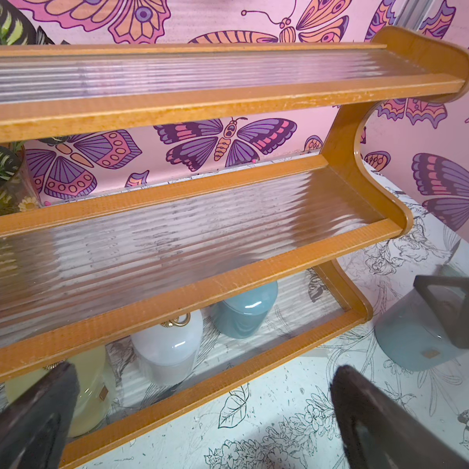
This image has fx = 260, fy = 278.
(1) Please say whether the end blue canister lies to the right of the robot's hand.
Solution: Yes
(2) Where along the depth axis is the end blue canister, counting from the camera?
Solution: 29.4cm
